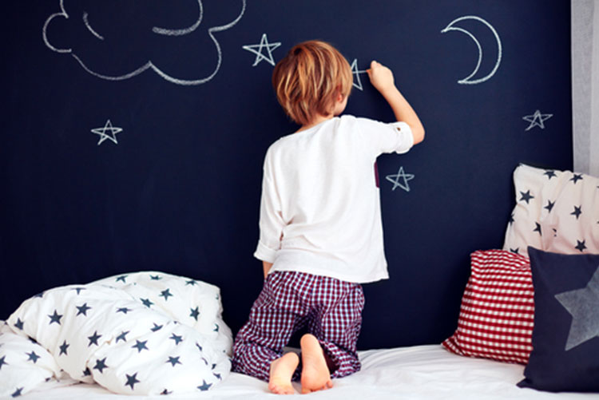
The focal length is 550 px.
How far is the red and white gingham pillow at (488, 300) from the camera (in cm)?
155.8
